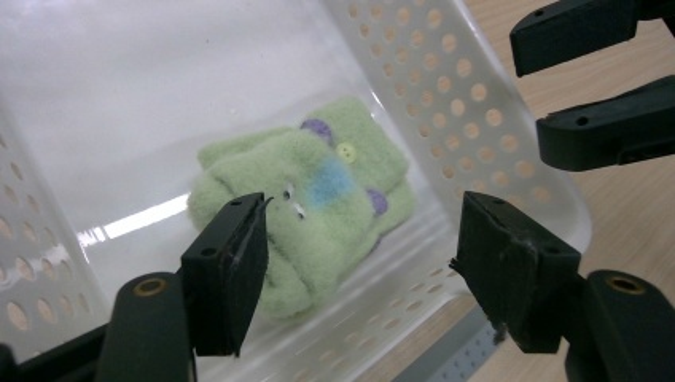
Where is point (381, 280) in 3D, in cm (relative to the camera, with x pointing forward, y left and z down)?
(20.7, -2.6, 5.4)

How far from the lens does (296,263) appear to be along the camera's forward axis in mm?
139

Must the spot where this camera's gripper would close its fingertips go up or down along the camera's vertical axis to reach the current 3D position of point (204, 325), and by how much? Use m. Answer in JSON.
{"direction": "down", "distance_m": 0.019}

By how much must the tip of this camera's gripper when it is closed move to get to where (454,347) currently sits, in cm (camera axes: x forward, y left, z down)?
(1.0, -3.3, 4.9)

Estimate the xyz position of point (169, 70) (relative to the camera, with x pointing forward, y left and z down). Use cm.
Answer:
(19.5, 9.6, -6.9)

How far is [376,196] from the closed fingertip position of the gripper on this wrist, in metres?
0.062

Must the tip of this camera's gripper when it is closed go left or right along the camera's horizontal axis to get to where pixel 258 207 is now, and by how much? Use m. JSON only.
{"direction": "left", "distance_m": 0.031}

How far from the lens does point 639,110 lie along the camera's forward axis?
0.318ft

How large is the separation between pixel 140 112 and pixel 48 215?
6.6 centimetres

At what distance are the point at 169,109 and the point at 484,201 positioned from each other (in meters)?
0.172

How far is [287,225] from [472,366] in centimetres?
8.7

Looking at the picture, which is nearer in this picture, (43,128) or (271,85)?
(43,128)

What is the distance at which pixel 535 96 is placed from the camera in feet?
0.969

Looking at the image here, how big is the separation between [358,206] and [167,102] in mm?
121

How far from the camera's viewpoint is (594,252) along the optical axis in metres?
0.273

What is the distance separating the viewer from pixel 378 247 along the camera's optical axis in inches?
8.36

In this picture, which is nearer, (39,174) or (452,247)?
(39,174)

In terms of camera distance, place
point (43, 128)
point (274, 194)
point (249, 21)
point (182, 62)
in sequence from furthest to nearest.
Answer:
point (249, 21) > point (182, 62) > point (43, 128) > point (274, 194)

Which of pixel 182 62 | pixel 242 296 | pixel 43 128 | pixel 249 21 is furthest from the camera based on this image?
pixel 249 21

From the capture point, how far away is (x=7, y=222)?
4.72 inches

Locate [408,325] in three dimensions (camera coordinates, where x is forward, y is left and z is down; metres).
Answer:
(0.156, -0.032, 0.061)

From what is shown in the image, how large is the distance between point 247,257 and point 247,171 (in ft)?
0.218

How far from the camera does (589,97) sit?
0.320 meters

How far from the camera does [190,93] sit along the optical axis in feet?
0.644

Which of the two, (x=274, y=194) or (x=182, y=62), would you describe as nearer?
(x=274, y=194)

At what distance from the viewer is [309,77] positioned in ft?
0.741

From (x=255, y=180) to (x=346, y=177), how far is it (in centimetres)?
4.5
